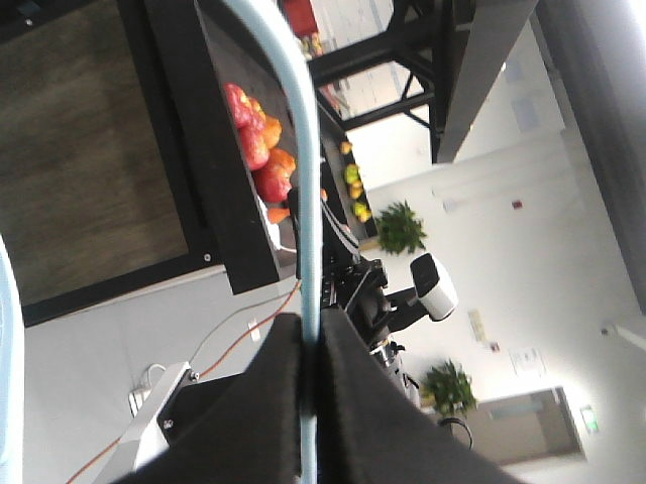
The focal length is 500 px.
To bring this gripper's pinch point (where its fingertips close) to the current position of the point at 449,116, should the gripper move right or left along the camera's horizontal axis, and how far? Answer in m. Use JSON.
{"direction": "right", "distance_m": 0.461}

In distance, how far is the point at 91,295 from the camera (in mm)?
1076

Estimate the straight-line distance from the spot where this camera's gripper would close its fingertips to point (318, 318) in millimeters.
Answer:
14

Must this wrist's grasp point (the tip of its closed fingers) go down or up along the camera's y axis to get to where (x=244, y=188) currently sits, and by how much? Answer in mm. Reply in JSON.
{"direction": "up", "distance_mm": 99}

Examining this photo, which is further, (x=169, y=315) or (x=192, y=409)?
(x=169, y=315)

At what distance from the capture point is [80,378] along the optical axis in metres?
1.45

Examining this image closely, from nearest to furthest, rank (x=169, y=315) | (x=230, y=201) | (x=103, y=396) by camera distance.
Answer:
1. (x=230, y=201)
2. (x=103, y=396)
3. (x=169, y=315)

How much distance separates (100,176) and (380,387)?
3.595 ft

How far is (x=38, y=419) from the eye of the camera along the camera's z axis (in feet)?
4.22

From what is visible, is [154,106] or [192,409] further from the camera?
[154,106]

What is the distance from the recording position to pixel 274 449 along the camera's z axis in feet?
0.21

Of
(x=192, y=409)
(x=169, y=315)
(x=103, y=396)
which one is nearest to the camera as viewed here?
(x=192, y=409)

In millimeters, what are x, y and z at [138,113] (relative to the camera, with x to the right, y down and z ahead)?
(-361, -232, 1048)

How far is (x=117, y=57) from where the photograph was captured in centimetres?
106.3

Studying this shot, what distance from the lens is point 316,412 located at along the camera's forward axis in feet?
0.39

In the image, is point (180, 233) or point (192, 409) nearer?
point (192, 409)

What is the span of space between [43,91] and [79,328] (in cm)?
74.2

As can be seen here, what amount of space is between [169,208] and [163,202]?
0.061 feet

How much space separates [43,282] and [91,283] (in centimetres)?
11.5

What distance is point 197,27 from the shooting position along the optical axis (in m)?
0.98

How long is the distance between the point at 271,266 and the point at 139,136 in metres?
0.40

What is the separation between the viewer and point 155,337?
186.3cm

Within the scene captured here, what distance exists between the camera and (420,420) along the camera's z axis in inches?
2.88

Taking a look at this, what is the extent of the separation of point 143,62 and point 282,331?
3.463ft

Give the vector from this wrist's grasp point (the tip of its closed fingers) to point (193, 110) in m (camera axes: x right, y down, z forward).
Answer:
(-0.232, -0.254, 0.861)

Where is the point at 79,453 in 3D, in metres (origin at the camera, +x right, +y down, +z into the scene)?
(-0.628, 0.622, 1.363)

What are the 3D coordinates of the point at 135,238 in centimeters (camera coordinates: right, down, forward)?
(-36.9, 3.1, 105.4)
